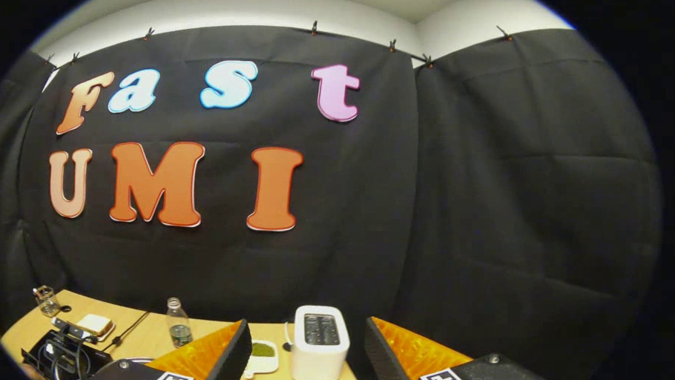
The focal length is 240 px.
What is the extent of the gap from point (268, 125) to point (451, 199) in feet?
2.216

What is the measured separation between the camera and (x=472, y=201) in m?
0.745

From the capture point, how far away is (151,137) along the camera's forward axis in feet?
2.073

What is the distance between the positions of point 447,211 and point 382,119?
442 millimetres

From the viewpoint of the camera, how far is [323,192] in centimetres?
80.9

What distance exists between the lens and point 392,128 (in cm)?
89.8

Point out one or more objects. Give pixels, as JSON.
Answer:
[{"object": "toaster", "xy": [319, 343]}]

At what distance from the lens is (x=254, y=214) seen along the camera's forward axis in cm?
73.7

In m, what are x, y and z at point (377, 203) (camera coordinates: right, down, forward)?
(0.143, 0.050, 0.857)

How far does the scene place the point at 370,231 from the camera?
843 millimetres

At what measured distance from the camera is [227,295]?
0.702 meters

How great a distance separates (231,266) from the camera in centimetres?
71.1

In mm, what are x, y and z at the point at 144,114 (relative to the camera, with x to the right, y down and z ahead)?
(-637, -346, 620)

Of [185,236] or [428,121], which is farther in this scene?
[428,121]

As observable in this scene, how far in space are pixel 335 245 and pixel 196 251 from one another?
1.561 feet

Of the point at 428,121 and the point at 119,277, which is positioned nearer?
the point at 119,277

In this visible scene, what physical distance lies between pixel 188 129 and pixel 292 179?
40.1cm
